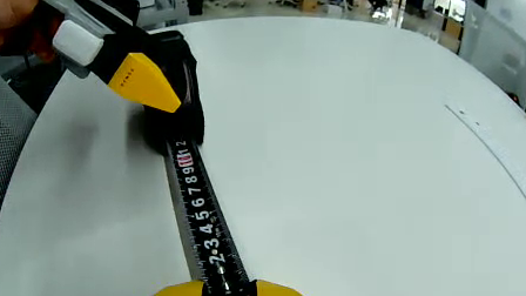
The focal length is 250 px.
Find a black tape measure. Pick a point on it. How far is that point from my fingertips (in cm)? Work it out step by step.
Where the fingertips would meet: pixel (238, 271), depth ≈ 12.5 cm
Black tape measure: pixel (215, 259), depth ≈ 11.7 cm
Ahead = object depth - fingertip depth = 11.7 - 12.5 = -0.8 cm
Right of the fingertips ≈ -1.2 cm
Down from the fingertips ≈ -1.1 cm
Distance = sqrt(ahead^2 + right^2 + down^2) = sqrt((-0.8)^2 + (-1.2)^2 + (-1.1)^2) = 1.8 cm
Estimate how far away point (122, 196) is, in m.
0.168
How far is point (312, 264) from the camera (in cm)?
13.2
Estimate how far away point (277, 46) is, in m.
0.380
